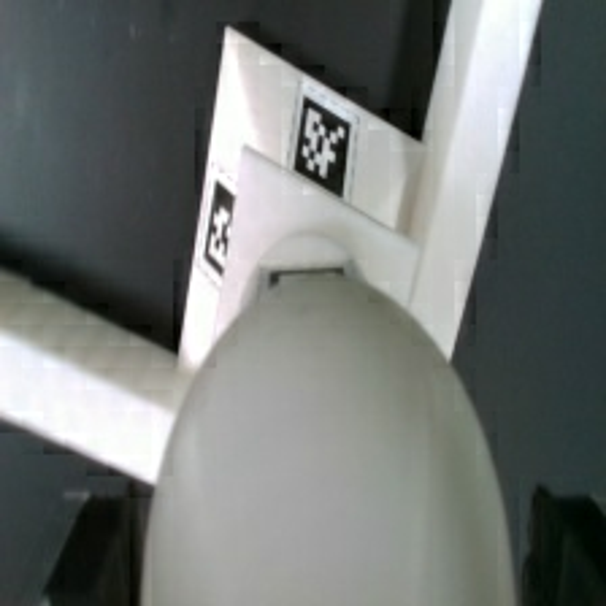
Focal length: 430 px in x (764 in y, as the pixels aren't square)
distance from camera to the spot at pixel 463,93 (inches)? Digits only.
6.2
Which one is less deep in the scene, the spot at pixel 312,342 or the spot at pixel 87,77?
spot at pixel 312,342
what depth is the spot at pixel 55,50 at
Answer in inches. Digits only.
6.8
Along the viewing direction, how far away is the spot at pixel 412,152 (inches)? Digits only.
7.1
I want to know how far the spot at pixel 220,117 is from the camera. Answer in inches. Digits only.
6.9
